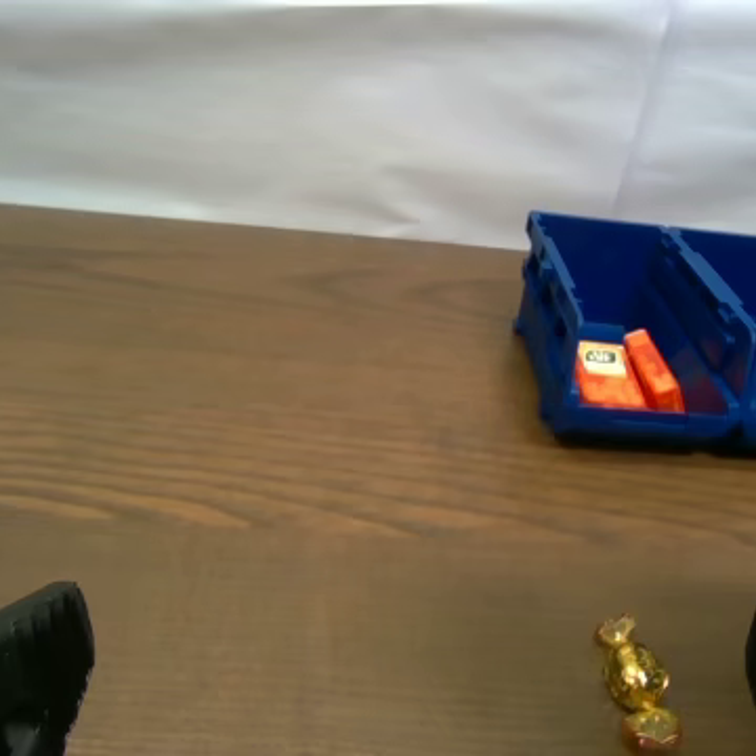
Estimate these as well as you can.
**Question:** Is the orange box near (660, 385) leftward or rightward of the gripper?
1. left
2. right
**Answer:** 2

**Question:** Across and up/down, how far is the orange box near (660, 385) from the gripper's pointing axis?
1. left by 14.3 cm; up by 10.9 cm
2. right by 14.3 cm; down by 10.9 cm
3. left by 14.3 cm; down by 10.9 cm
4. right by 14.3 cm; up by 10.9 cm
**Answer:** 2

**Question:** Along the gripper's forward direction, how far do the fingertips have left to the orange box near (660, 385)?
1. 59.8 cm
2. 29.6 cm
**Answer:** 2

